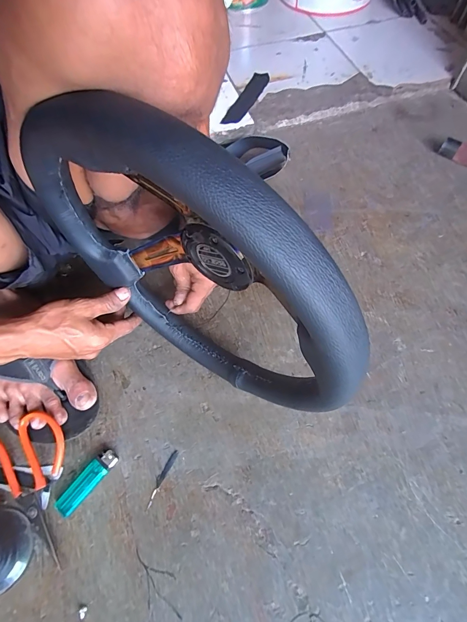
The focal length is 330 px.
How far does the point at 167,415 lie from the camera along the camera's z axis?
0.428m

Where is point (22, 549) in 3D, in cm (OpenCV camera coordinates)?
(-23.0, 26.0, 35.8)

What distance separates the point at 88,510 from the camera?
0.380 meters

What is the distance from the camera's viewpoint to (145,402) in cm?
43.6

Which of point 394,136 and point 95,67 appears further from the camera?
point 394,136

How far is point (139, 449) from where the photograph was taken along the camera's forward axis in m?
0.411

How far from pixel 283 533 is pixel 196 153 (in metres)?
0.399

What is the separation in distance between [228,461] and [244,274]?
0.789ft

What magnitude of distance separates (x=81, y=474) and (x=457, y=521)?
44.1cm

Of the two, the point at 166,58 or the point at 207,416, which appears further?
the point at 207,416

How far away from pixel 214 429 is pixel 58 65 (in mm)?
382

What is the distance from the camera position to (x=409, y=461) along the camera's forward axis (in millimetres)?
405

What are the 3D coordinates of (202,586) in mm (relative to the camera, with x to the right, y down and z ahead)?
(-34, 294, 350)

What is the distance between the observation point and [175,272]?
438mm

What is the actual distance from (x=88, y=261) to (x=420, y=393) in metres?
0.461

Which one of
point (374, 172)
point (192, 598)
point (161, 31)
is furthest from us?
point (374, 172)

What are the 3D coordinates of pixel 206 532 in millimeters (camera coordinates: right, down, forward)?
(-31, 251, 372)

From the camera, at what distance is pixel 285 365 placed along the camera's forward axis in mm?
459

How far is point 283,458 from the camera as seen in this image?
0.408 meters

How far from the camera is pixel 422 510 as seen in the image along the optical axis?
1.254 feet

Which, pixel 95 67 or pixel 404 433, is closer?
pixel 95 67

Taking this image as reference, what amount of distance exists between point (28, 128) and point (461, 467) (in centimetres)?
55.5

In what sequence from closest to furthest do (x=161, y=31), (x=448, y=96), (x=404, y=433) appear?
(x=161, y=31) < (x=404, y=433) < (x=448, y=96)
